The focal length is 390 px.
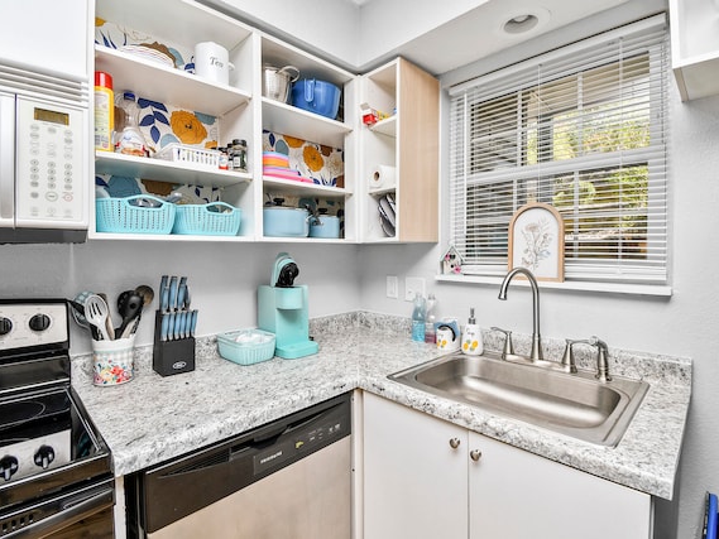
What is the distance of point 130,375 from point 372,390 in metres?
0.81

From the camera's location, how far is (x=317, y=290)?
2.01 m

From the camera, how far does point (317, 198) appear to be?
6.55 ft

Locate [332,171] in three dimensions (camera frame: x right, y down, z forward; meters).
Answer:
(-0.14, -0.53, 2.05)

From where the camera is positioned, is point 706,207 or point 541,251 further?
point 541,251

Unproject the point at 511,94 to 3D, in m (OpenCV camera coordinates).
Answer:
(0.67, -0.77, 1.70)

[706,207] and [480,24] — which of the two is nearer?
[706,207]

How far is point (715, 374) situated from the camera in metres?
1.19

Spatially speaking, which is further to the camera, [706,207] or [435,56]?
[435,56]

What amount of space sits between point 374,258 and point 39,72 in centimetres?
157

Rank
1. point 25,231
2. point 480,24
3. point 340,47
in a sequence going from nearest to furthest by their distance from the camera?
point 25,231, point 480,24, point 340,47

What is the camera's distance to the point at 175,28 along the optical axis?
1385mm

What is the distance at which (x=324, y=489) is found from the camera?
49.6 inches

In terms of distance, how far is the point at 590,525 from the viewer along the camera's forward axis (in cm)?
87

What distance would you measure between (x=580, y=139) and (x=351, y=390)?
1294mm

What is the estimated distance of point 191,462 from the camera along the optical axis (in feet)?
3.11

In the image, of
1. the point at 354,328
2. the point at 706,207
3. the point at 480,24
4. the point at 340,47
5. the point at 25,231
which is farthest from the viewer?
the point at 354,328

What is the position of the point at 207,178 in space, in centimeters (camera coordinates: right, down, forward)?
(-56, -34, 143)

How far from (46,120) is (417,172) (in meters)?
1.33

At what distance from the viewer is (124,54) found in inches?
45.3

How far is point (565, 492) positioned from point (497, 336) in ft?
2.63

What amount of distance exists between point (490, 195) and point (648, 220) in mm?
613

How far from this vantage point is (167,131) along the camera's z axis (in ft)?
4.79
